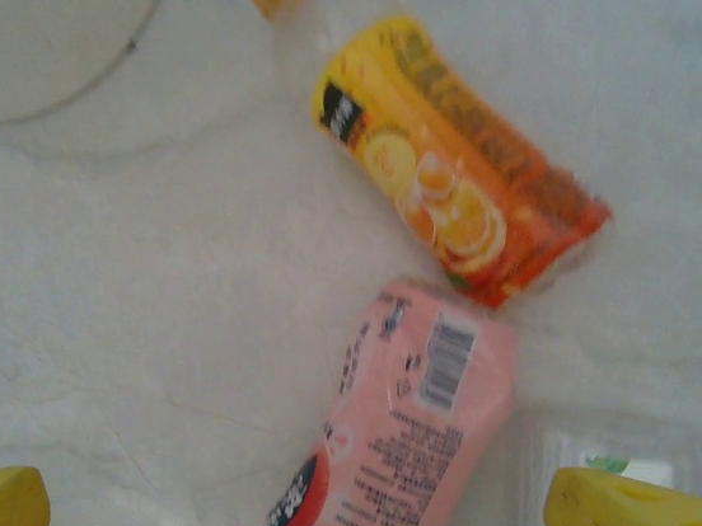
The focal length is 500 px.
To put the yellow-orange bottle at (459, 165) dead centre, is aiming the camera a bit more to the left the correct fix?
No.
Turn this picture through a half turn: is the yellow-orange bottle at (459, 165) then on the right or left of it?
Left.
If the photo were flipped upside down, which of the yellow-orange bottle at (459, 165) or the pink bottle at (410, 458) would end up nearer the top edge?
The pink bottle.
